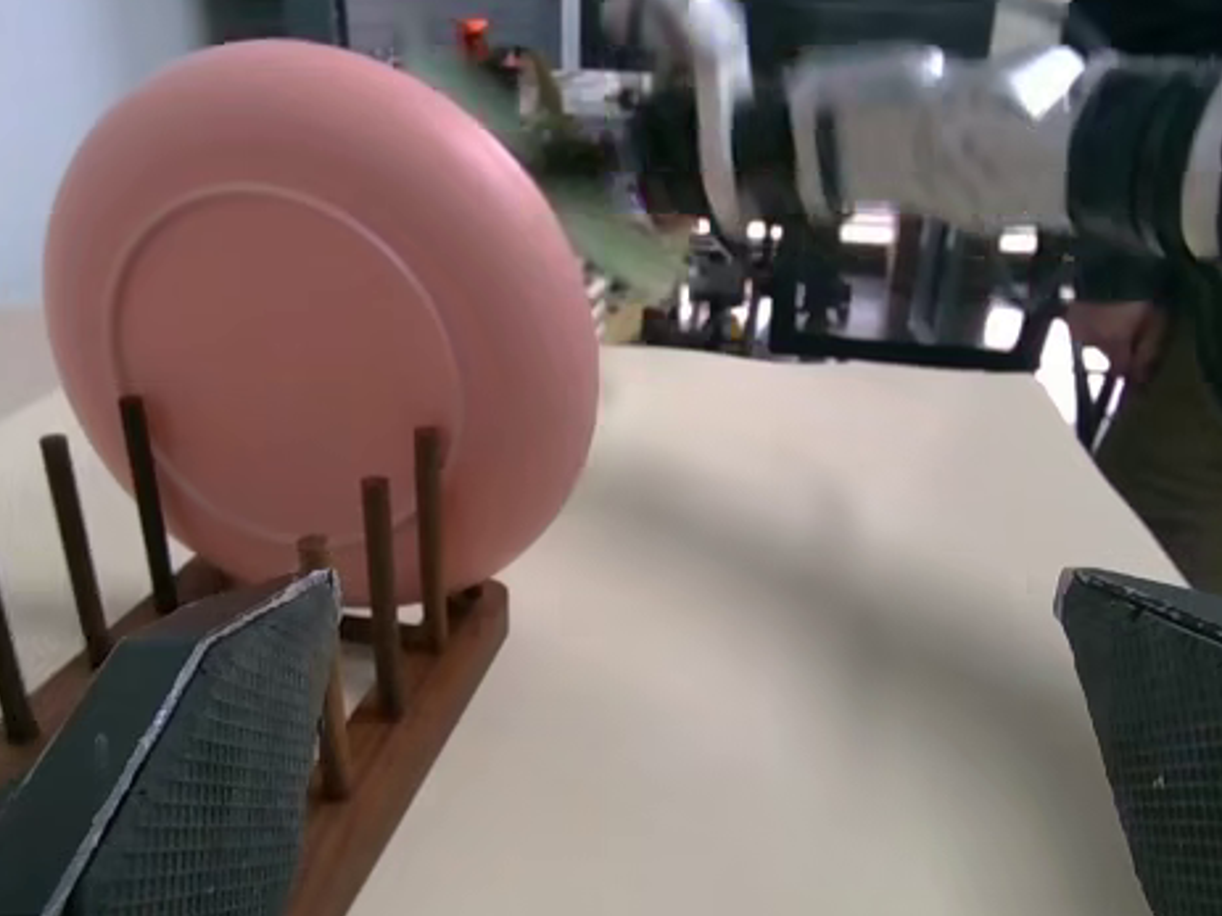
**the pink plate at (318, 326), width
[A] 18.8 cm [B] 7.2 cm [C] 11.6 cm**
[A] 18.8 cm

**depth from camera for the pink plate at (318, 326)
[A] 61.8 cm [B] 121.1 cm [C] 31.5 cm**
[C] 31.5 cm

